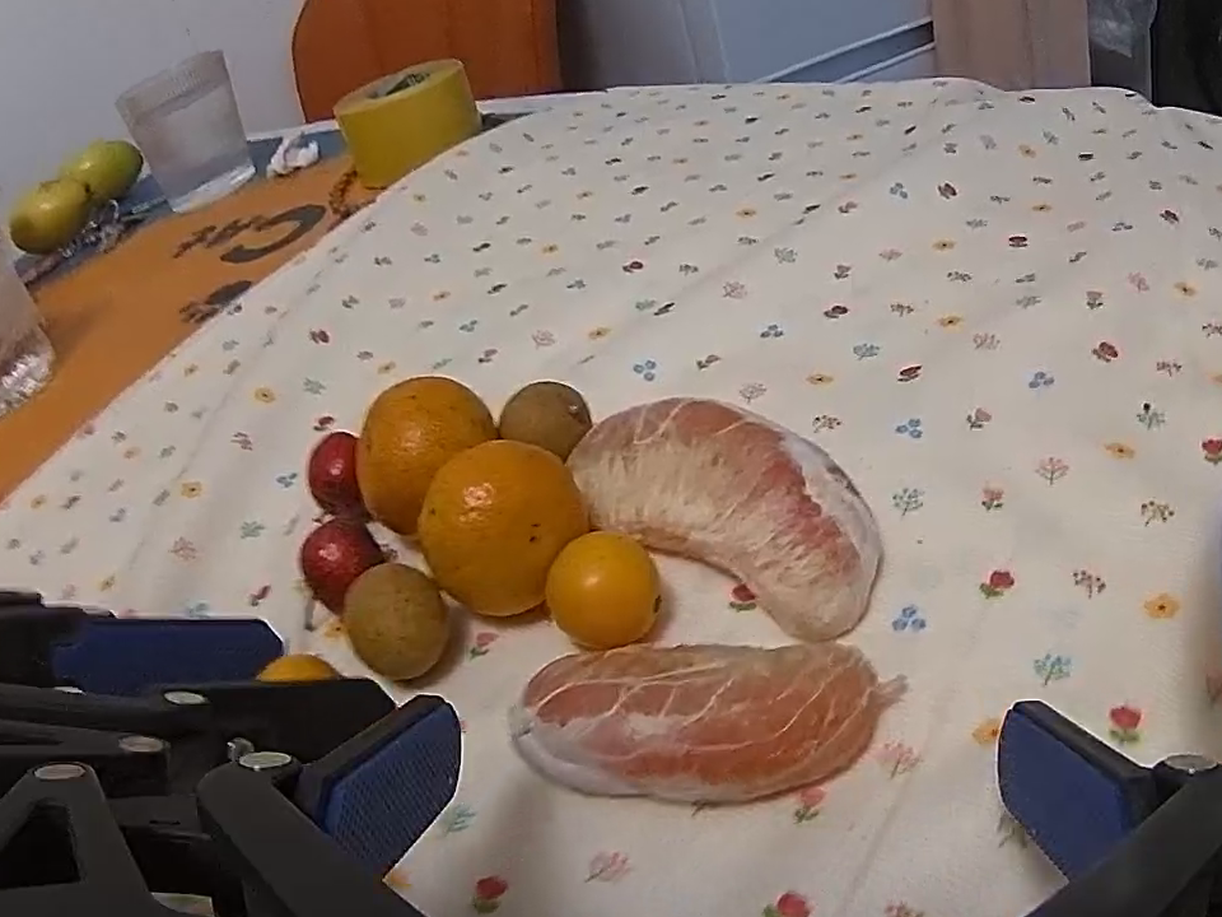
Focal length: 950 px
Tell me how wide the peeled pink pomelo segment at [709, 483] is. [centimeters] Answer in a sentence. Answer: The peeled pink pomelo segment at [709, 483] is roughly 3.7 cm across.
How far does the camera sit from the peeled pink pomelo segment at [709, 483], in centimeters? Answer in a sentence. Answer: The range from the camera to the peeled pink pomelo segment at [709, 483] is 22.1 cm.
